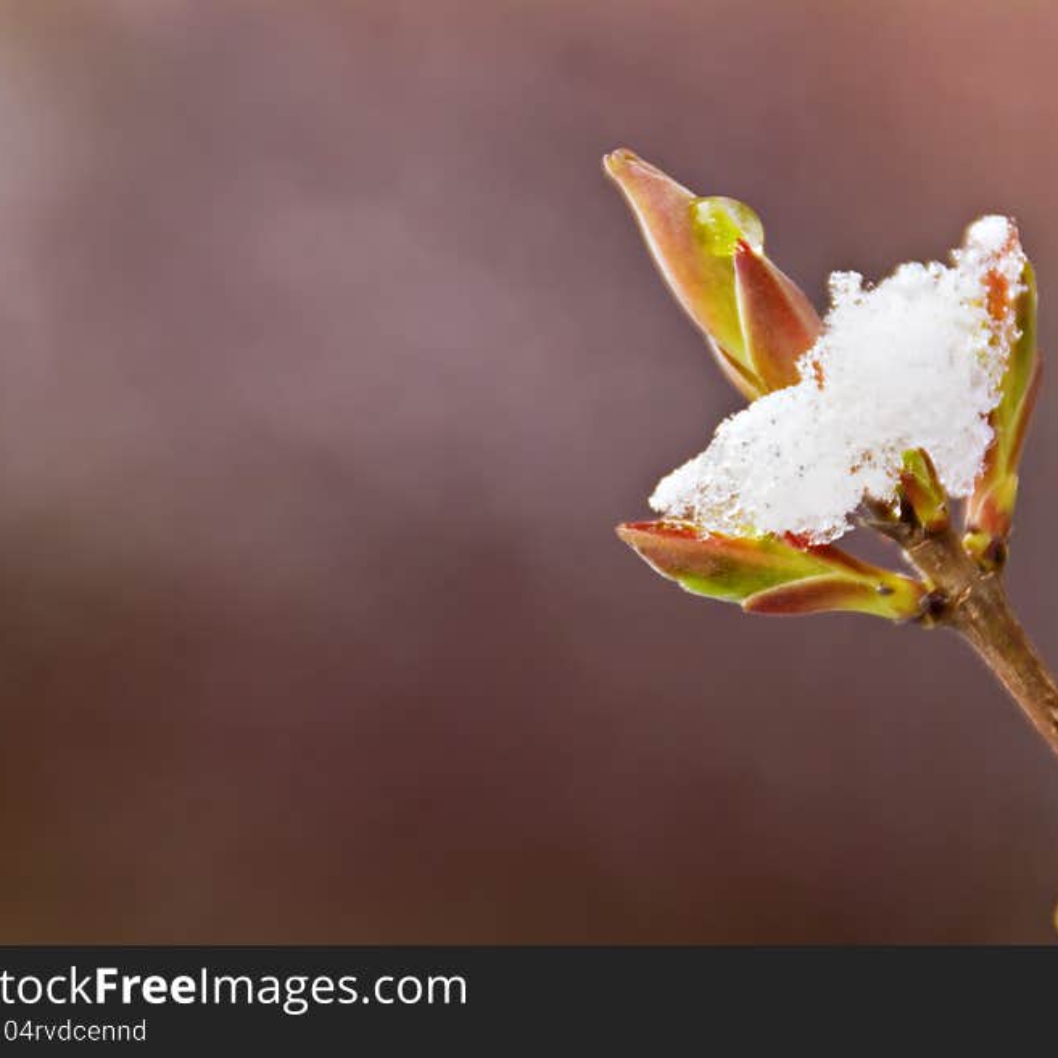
sensor-to-brown branch @ x=1031, y=685 distance:
2.9 inches
